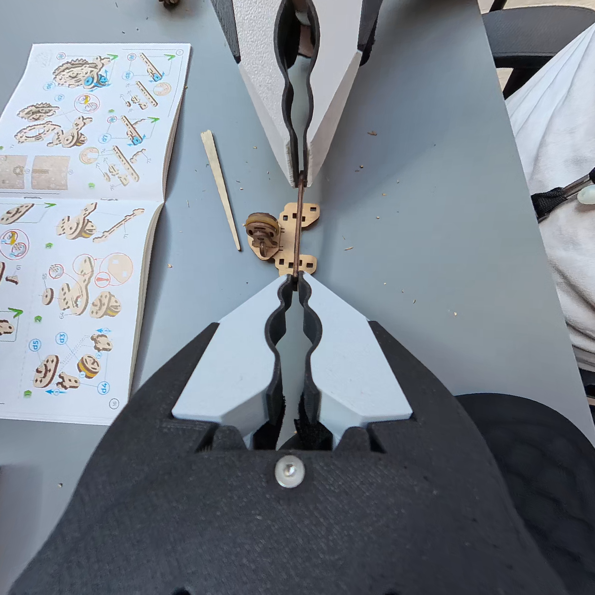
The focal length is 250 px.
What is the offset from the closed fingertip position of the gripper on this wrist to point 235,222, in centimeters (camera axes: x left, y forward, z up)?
(4.5, 3.0, 4.1)

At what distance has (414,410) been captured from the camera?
0.07m

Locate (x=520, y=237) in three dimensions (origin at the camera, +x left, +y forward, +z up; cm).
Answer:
(-15.6, 17.4, 4.2)

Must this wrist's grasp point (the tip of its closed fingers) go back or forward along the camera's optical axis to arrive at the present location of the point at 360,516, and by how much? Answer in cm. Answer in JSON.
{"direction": "back", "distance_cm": 10.9}

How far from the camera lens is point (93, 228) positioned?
0.562ft

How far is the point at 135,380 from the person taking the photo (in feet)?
0.53

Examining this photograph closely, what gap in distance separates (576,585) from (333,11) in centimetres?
28.6

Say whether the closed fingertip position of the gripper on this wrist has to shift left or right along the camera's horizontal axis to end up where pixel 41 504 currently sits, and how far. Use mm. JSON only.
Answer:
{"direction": "left", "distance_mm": 149}

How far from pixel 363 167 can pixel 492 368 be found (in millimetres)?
164

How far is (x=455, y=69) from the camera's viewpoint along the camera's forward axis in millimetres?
207

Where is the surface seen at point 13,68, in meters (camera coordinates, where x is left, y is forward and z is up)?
(0.247, 0.218, 0.199)

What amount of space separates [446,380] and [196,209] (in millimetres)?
206

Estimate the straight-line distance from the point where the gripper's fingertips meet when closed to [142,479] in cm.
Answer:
11.8

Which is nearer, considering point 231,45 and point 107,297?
point 231,45

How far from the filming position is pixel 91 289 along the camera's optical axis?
16.4 centimetres

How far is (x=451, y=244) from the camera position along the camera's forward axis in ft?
0.57

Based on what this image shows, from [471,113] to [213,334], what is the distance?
254 mm

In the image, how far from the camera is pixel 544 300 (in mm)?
164

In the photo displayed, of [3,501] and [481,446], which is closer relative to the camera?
[481,446]

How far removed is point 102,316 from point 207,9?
0.29 metres

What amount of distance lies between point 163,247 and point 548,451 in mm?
258

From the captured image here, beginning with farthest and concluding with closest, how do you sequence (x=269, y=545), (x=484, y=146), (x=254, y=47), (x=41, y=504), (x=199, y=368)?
(x=484, y=146), (x=41, y=504), (x=254, y=47), (x=199, y=368), (x=269, y=545)

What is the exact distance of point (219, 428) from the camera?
0.06 m

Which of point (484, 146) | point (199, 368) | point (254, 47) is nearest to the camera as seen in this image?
point (199, 368)

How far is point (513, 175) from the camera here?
0.18 m

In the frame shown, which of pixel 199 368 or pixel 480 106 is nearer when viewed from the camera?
pixel 199 368

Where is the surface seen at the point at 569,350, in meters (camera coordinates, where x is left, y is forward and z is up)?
(-0.170, 0.157, -0.034)
